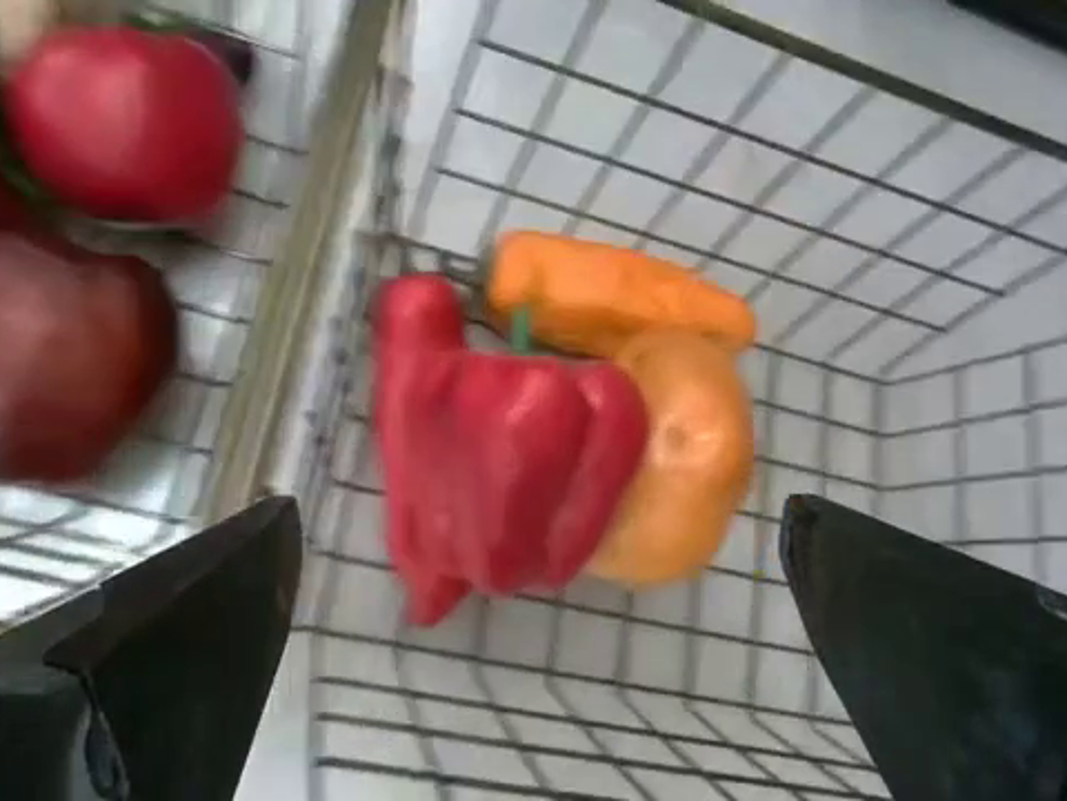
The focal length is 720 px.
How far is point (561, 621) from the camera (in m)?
0.28
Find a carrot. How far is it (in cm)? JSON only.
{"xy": [623, 290], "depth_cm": 27.0}
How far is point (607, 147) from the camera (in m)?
0.34
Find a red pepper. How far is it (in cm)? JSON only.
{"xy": [481, 455], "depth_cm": 20.6}
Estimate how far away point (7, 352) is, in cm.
18.9
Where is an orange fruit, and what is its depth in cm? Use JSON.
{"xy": [681, 466], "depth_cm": 23.1}
